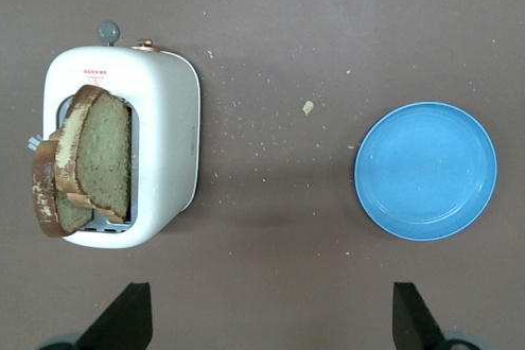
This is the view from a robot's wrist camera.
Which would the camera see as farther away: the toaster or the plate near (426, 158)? Seen from the camera, of the toaster and the plate near (426, 158) the further one is the plate.
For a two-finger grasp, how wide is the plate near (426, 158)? In reality, the plate near (426, 158) is 8 inches wide.
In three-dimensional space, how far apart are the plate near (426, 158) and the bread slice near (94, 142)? The vector from the plate near (426, 158) to the bread slice near (94, 142) has a length of 17 inches.
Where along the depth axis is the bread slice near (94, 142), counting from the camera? Seen from the camera, the bread slice near (94, 142) lies at a depth of 15 inches.
